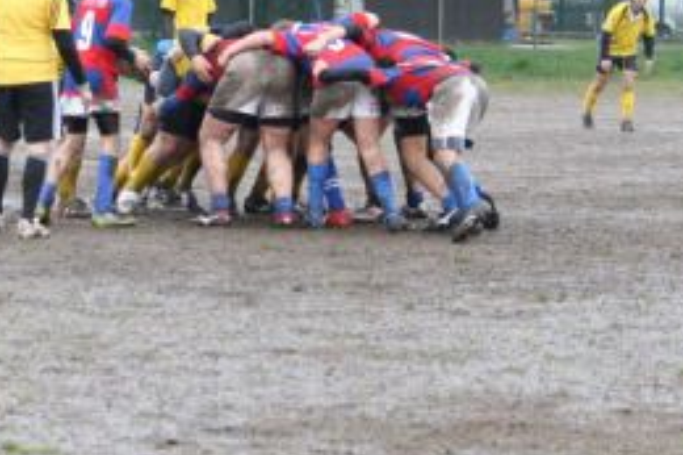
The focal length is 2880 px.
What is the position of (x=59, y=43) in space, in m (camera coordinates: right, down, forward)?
(-1.83, -1.19, 18.55)

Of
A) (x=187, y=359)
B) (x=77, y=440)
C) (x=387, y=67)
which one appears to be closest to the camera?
(x=77, y=440)

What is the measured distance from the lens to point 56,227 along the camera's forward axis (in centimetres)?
1969

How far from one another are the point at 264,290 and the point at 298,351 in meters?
2.63

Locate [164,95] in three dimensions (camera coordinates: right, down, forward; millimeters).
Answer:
(-1251, -927, 20280)

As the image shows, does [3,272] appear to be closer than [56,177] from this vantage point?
Yes

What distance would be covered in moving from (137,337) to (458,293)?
2.90 metres

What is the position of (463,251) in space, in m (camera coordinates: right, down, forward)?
(0.79, 0.15, 18.66)

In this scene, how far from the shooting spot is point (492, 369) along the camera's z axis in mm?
12958

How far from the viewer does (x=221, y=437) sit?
35.6ft

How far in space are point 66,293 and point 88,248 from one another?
2661mm

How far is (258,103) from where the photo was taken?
1946cm

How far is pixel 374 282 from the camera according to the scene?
16.6 metres

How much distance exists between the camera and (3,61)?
737 inches

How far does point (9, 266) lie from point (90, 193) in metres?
5.72

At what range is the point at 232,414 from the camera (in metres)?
11.4

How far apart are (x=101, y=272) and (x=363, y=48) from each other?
327 cm

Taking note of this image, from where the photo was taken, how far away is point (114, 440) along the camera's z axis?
10.7 metres

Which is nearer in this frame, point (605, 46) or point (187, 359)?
point (187, 359)

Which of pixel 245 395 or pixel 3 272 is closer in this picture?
pixel 245 395

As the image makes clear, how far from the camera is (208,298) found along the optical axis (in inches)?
612

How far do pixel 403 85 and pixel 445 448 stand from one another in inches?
343

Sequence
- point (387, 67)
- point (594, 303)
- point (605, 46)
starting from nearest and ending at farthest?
point (594, 303) < point (387, 67) < point (605, 46)
